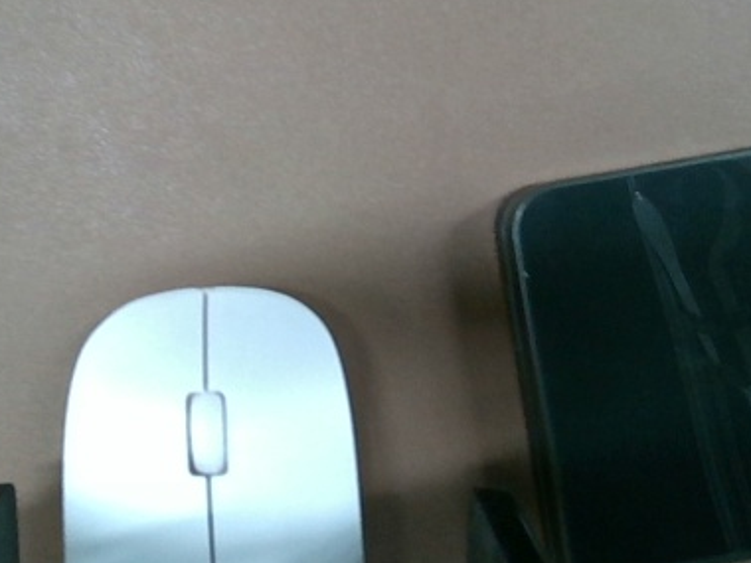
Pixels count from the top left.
[INFO] sideways and up-down TCP shift to the white mouse: left: 0.005 m; up: 0.013 m
[INFO] the black phone left or right of hand: right
[INFO] Wrist-cam up/down from the gripper axis toward the black phone: up
